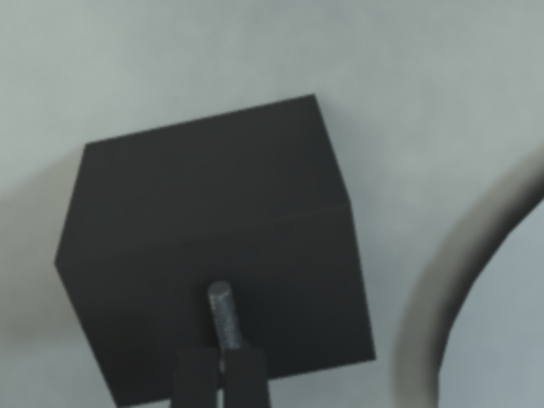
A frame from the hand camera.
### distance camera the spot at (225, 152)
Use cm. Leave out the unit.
17.9

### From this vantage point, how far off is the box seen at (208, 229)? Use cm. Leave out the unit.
15.3

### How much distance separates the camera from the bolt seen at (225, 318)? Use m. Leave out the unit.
0.157

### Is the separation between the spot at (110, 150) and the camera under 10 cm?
no

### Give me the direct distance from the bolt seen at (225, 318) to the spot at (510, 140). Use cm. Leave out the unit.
10.2

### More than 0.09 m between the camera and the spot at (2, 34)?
yes

